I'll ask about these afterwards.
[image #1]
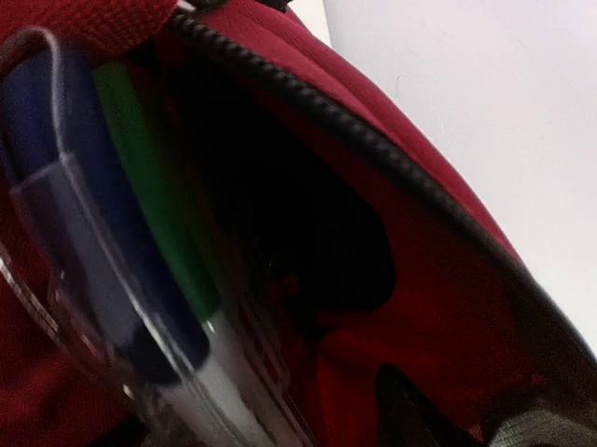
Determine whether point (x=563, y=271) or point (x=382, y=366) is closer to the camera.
point (x=382, y=366)

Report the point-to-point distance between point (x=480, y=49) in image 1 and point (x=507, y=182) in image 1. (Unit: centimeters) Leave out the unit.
25.0

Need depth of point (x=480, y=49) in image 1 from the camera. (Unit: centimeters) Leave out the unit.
45.3

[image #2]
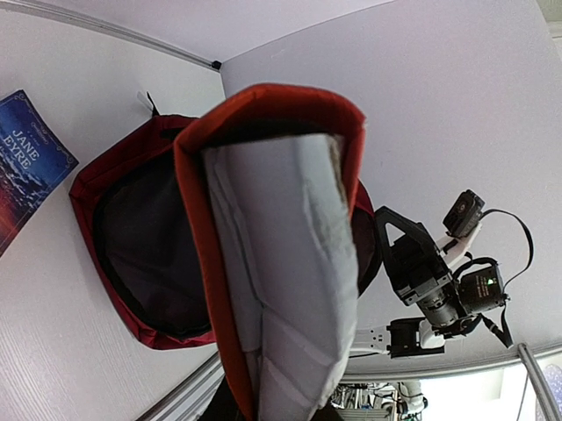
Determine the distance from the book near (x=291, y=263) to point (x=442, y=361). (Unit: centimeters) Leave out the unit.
93.7

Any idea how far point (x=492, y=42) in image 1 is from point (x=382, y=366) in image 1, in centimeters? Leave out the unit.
60.9

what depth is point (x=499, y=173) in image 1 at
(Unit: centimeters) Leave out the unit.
49.7

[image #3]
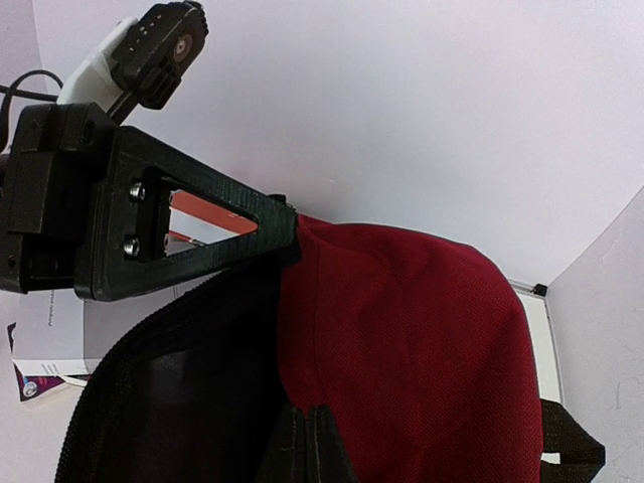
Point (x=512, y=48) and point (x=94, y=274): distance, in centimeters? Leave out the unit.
50.0

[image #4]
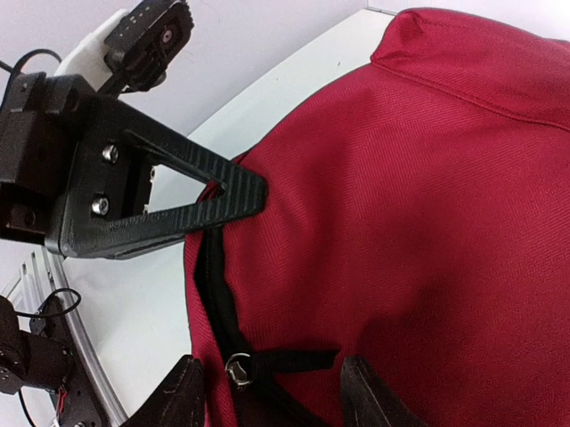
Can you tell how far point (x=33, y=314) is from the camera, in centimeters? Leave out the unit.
30.6

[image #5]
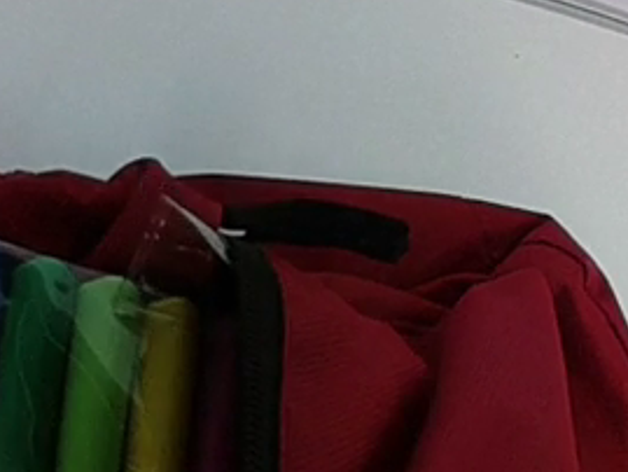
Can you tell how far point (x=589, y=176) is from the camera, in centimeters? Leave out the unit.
42.1

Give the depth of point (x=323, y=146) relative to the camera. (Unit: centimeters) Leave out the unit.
39.8

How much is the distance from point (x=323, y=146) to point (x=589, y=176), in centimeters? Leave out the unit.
14.7

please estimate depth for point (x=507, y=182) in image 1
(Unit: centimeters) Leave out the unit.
49.2

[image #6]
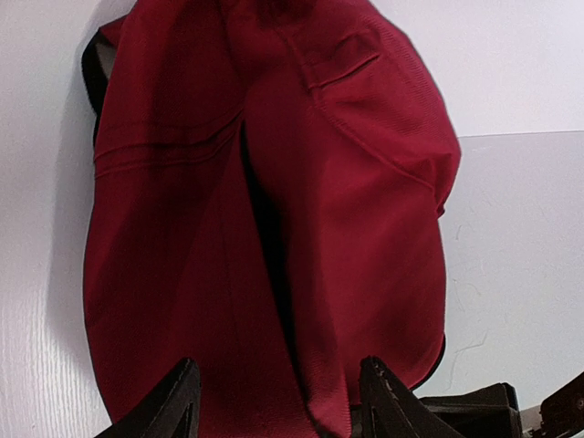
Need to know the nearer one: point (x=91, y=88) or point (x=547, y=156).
point (x=91, y=88)

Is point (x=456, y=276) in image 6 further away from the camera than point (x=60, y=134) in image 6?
yes

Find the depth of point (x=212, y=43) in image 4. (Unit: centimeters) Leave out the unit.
39.6

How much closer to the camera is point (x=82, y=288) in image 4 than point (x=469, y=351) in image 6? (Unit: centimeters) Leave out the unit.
36.6

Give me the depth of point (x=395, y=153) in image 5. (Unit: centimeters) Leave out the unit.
40.4

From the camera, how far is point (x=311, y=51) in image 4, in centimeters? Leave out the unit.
46.6

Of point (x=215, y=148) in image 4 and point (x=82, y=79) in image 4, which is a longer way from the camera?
point (x=215, y=148) in image 4

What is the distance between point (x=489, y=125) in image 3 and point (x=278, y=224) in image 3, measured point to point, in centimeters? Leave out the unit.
44.5

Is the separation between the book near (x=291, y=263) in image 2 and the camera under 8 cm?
yes

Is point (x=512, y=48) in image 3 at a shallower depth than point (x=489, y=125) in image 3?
yes

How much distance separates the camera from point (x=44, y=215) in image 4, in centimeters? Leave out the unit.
9.7

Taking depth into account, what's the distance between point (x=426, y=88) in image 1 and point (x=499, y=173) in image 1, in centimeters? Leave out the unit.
21.0

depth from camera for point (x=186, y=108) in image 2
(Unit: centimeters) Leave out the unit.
67.2

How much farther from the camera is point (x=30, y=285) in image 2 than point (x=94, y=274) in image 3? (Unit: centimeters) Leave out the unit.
18.8

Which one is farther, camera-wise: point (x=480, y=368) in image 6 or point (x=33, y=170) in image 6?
point (x=480, y=368) in image 6

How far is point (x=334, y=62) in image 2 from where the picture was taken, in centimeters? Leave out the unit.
72.8

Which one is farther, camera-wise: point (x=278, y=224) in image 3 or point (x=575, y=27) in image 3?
point (x=575, y=27) in image 3

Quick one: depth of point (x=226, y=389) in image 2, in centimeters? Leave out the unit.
6.4

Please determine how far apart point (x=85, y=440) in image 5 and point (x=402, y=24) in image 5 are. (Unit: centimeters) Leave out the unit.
38.3

